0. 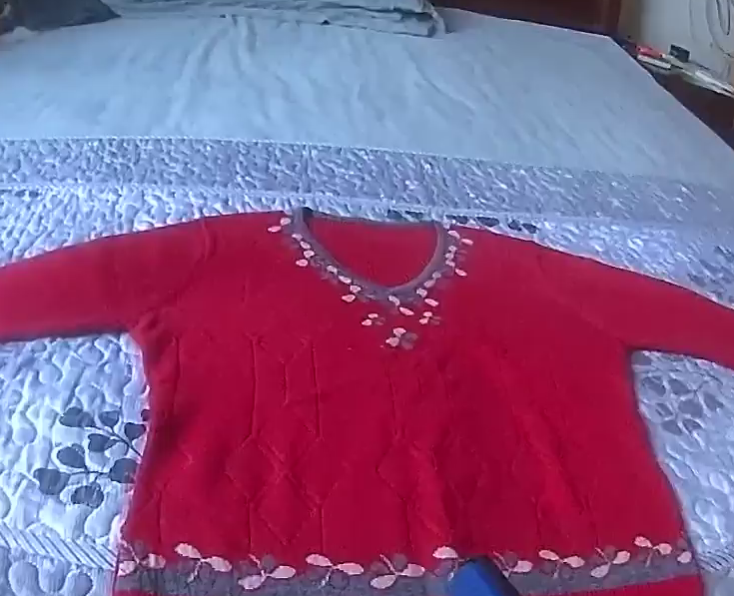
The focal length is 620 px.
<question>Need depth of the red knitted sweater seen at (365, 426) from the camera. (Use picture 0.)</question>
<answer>44.1cm, roughly.</answer>
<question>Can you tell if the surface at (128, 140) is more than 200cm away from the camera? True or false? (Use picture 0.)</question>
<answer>False</answer>
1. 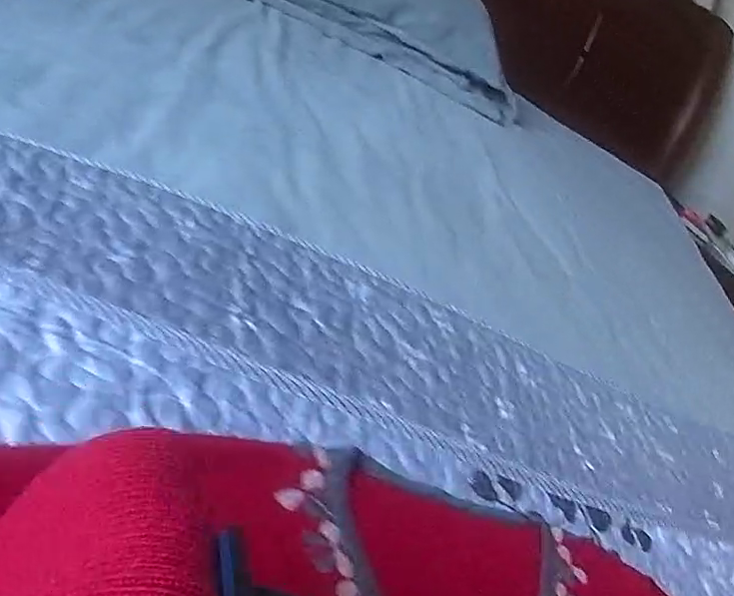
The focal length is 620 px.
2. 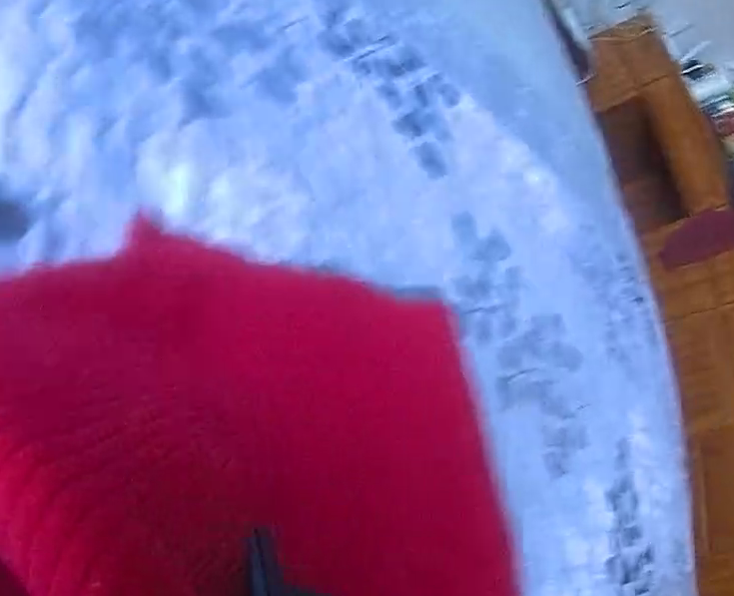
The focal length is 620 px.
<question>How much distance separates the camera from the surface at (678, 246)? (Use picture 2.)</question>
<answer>Roughly 190.7cm.</answer>
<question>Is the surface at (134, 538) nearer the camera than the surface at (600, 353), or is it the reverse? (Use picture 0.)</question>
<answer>The surface at (134, 538), by the look of it.</answer>
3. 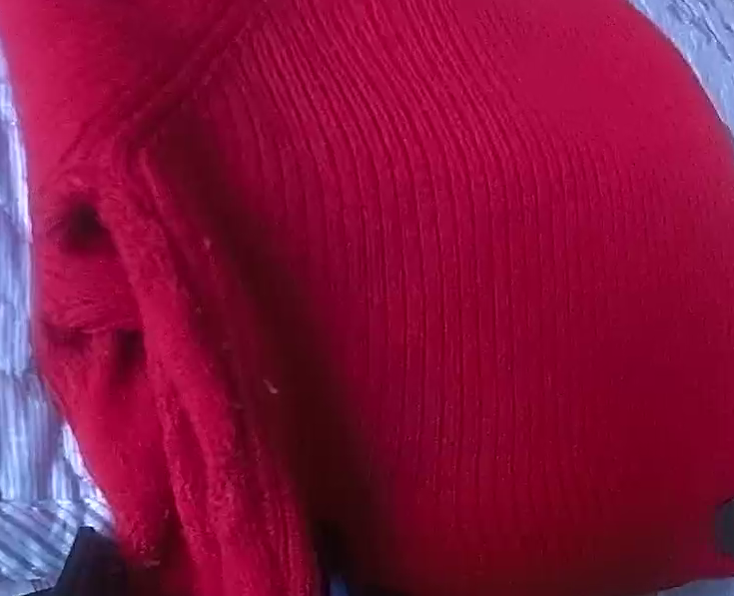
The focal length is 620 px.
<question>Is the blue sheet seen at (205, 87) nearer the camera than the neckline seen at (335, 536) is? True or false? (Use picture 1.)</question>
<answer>False</answer>
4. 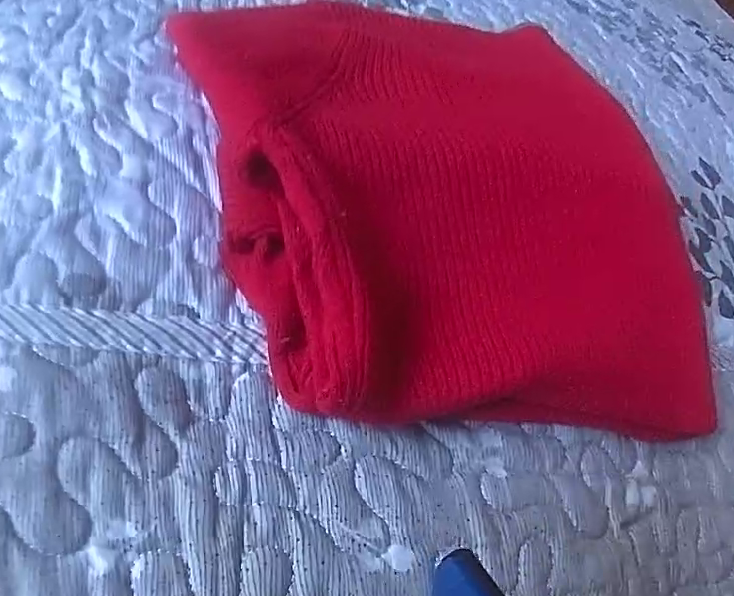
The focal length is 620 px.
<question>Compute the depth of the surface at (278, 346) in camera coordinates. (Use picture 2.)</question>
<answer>Somewhere near 20.5cm.</answer>
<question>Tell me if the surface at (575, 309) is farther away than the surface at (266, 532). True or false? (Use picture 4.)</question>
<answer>True</answer>
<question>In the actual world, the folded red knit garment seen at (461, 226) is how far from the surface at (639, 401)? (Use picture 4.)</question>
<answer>Roughly 10.5cm.</answer>
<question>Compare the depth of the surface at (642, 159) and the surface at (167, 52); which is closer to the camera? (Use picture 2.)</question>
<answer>That would be the surface at (167, 52).</answer>
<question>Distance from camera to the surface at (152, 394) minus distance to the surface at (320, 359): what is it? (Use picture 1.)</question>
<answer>Depth difference is -9.9cm.</answer>
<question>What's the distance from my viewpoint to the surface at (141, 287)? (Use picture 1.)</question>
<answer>Depth: 35.6cm.</answer>
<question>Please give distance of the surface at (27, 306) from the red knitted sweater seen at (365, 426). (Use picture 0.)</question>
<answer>It's about 31.4cm.</answer>
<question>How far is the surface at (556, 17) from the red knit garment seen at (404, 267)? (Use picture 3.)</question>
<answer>12.9cm or so.</answer>
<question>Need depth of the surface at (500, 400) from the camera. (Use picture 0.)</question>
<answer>49.5cm or so.</answer>
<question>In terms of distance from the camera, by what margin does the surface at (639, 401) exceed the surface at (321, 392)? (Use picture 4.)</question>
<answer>5.0cm more distance.</answer>
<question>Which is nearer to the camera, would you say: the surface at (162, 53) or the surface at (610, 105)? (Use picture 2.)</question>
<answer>It's the surface at (162, 53).</answer>
